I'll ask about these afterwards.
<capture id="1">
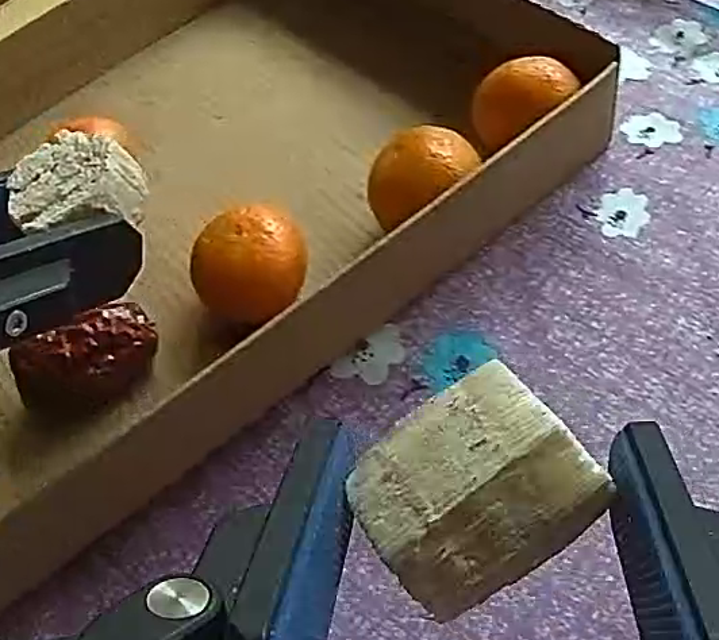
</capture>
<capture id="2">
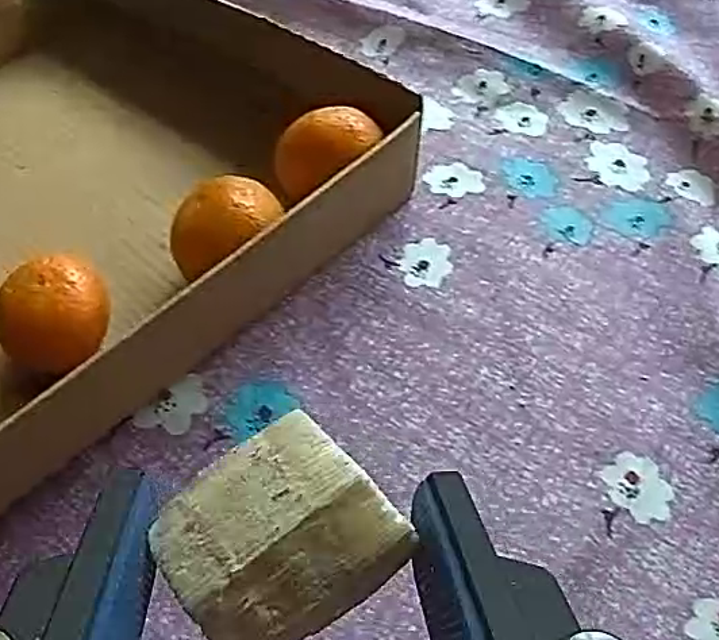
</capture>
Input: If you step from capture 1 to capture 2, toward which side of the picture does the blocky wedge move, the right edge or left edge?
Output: left edge
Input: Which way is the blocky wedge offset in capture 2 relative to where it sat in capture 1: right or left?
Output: left
